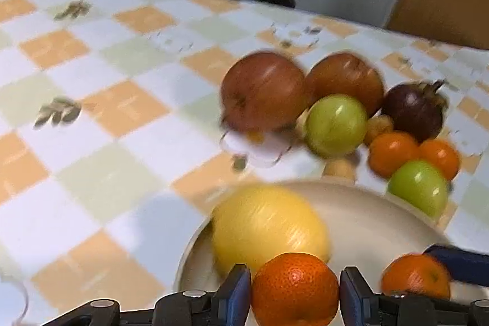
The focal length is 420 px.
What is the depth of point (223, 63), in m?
0.376
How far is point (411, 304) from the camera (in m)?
0.096
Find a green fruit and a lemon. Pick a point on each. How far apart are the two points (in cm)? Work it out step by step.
Green fruit: at (336, 119), depth ≈ 30.6 cm
Lemon: at (261, 223), depth ≈ 19.9 cm
Offset across the image ≈ 7.9 cm
Depth offset = 30.6 - 19.9 = 10.7 cm
Straight-line distance = √(offset across the image² + depth offset²) = √(7.9² + 10.7²) = 13.3 cm
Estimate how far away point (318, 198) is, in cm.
26.8
